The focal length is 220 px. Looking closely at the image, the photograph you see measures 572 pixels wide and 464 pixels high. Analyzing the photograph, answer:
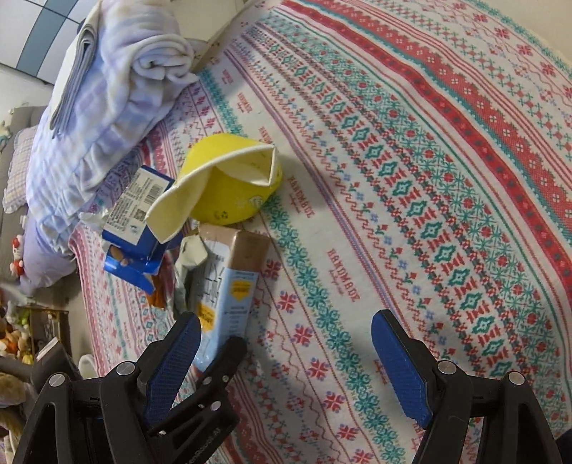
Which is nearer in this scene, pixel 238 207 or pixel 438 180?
pixel 438 180

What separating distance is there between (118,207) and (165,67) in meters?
0.182

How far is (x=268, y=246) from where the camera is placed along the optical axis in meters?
0.186

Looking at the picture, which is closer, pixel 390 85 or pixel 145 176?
pixel 390 85

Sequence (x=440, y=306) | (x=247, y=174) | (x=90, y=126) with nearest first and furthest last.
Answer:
1. (x=440, y=306)
2. (x=247, y=174)
3. (x=90, y=126)

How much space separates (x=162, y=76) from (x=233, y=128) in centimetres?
13.2

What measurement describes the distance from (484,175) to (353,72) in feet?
0.448

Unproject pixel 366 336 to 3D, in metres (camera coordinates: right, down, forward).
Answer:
(0.056, 0.067, 0.144)

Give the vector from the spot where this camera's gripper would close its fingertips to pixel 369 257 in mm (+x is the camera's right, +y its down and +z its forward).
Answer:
(56, -23, 21)

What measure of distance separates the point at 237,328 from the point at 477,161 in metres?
0.217

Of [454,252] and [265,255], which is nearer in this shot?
[454,252]

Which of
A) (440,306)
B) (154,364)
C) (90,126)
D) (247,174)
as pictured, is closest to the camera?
(154,364)

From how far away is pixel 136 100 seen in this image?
0.244m

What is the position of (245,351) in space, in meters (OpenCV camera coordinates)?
(-0.030, 0.091, 0.175)

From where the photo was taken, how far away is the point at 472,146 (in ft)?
0.391

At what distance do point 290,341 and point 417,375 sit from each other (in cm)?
11.9

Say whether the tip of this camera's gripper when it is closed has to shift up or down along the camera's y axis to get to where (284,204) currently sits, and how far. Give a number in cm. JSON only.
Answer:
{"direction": "up", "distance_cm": 6.1}

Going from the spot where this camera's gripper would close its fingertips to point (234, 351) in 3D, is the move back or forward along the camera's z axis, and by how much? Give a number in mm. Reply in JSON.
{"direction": "forward", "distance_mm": 38}

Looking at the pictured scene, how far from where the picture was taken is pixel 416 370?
0.064m

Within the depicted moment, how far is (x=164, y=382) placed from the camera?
0.069 metres

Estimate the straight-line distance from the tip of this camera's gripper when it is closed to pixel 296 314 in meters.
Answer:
0.046

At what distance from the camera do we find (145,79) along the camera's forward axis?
0.731 feet

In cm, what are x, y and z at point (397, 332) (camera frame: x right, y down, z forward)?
(4.7, 3.9, 8.6)

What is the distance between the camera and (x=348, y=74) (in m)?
0.171

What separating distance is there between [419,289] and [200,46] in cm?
38.4

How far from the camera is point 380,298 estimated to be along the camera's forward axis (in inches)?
5.64

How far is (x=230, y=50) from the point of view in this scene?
26.2cm
